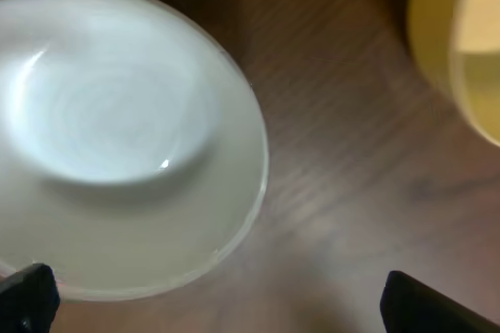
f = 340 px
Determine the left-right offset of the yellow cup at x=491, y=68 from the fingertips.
0.131 m to the right.

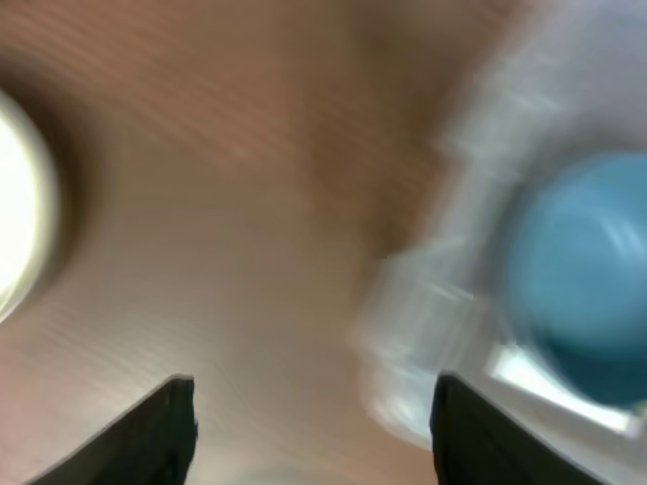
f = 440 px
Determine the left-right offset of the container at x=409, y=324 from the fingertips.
0.084 m to the right.

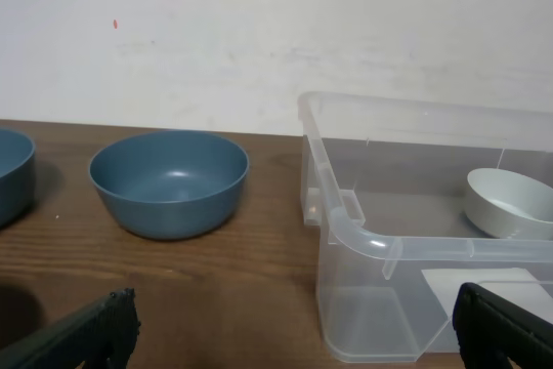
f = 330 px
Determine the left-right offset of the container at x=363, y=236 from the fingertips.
0.041 m to the right.

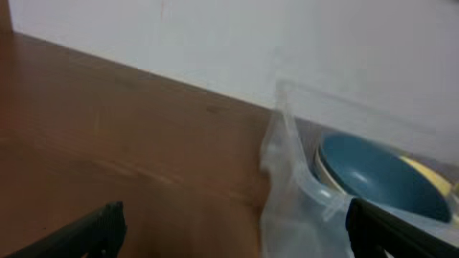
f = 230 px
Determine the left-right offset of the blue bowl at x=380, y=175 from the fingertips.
0.237 m to the right.

